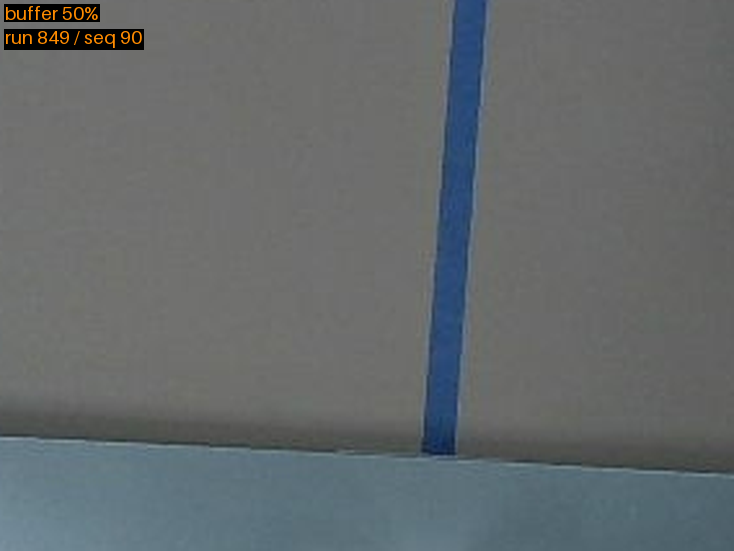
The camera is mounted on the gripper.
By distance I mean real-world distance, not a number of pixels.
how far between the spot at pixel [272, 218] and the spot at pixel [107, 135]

2.2 inches.

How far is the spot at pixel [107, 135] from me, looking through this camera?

14.0 inches.

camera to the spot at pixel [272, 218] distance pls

14.2 inches.

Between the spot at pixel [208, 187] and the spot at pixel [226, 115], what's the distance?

0.9 inches.

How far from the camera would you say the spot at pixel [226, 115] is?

14.1 inches.

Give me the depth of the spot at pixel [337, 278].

14.2 inches.

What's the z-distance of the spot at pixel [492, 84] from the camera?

14.3 inches.

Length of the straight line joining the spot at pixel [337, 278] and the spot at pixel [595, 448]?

3.7 inches.

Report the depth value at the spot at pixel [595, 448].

14.5 inches.

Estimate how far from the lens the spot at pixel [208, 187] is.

14.1 inches.

